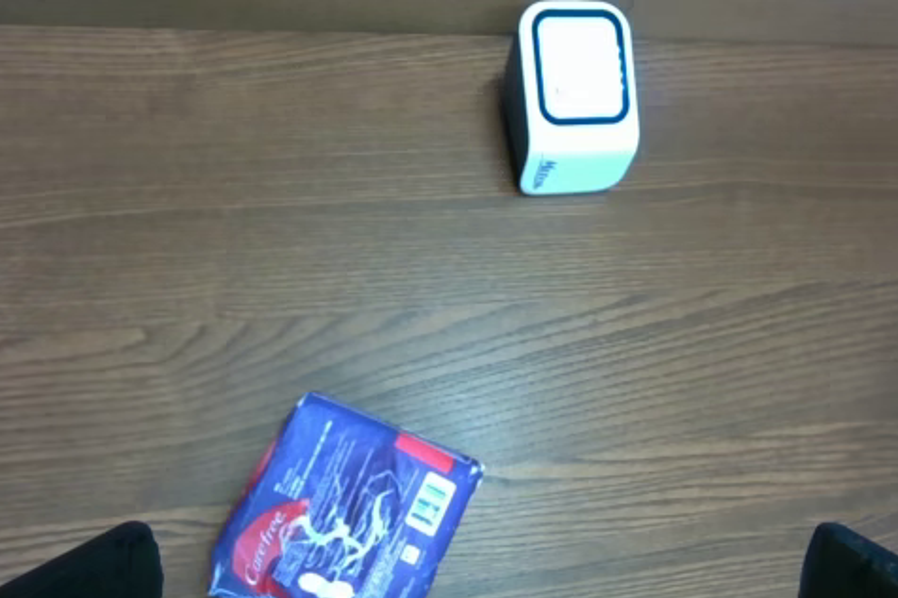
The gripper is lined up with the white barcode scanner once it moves 0.073 m to the right and 0.052 m up.
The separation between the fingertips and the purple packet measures 0.266 m.
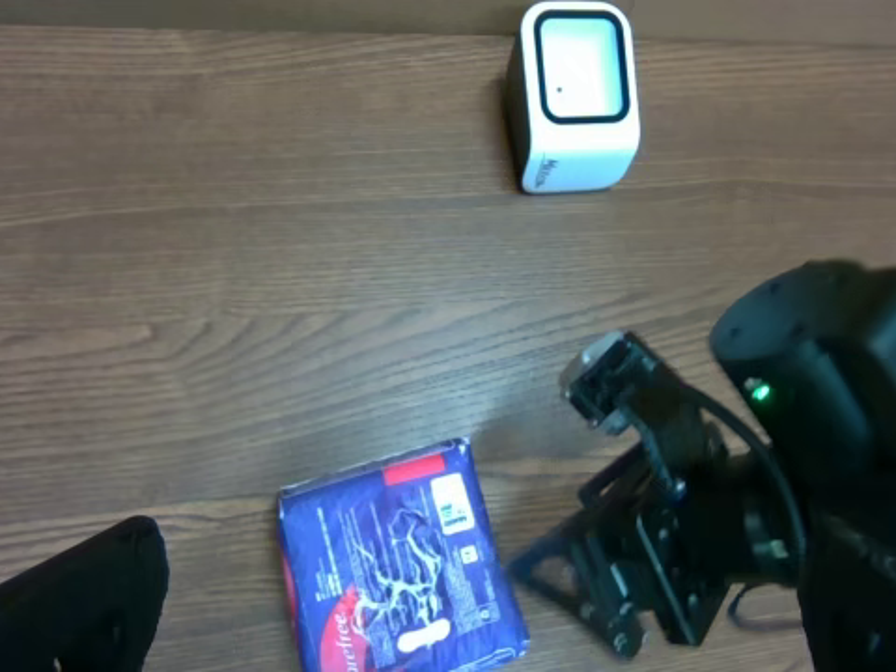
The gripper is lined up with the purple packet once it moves 0.040 m to the left and 0.208 m down.
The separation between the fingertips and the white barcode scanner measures 0.431 m.
